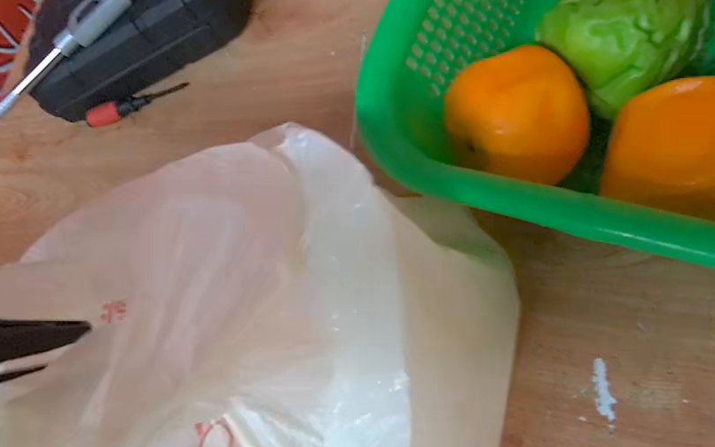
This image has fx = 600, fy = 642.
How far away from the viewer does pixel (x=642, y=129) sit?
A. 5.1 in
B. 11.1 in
B
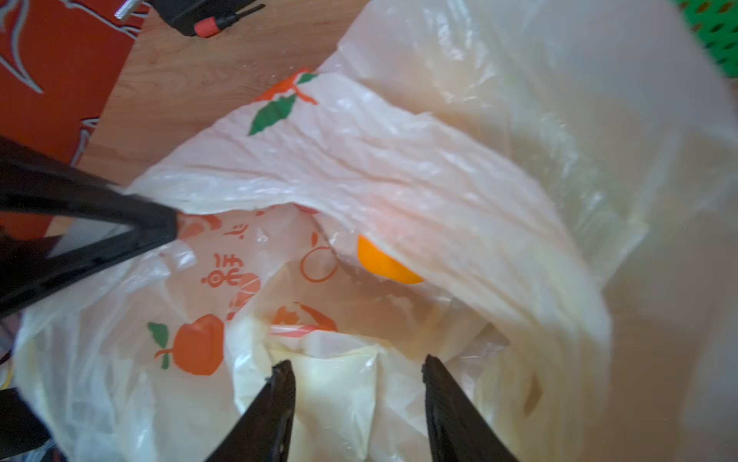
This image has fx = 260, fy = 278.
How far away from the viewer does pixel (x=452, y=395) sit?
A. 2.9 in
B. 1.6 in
A
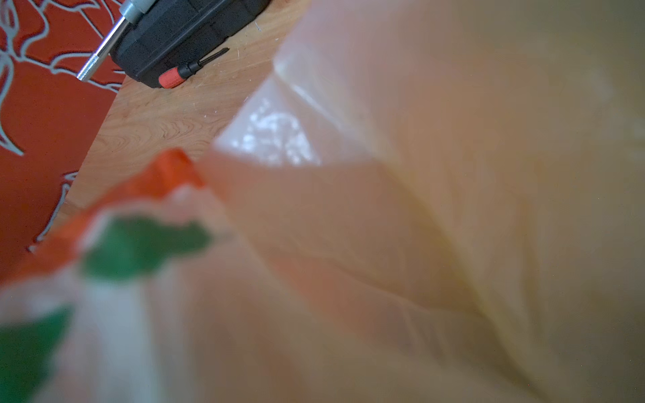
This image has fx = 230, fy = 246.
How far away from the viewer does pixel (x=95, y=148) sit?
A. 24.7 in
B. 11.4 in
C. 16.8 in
C
